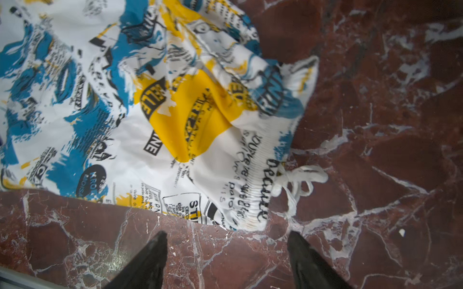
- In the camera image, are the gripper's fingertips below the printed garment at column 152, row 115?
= yes
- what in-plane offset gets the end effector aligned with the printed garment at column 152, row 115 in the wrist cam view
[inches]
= 2.8 left, 1.6 up
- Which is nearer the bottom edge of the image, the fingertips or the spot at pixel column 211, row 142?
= the fingertips
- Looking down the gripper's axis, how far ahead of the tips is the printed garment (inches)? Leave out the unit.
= 3.7
